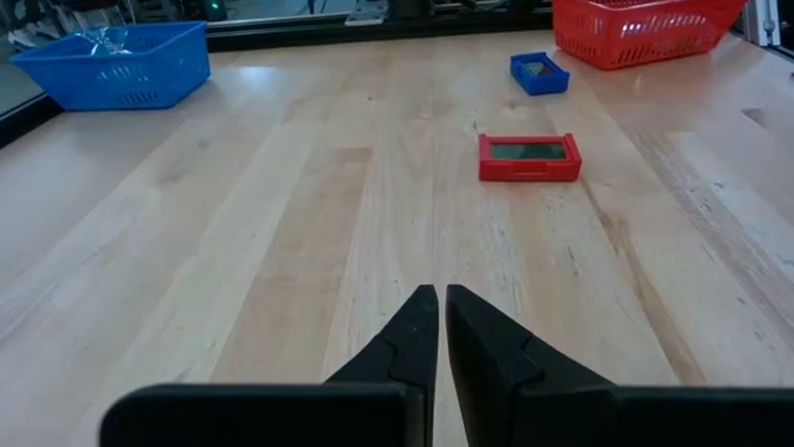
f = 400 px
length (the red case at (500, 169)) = 2.4 in
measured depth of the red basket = 13.9 in
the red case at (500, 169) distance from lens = 10.0 in
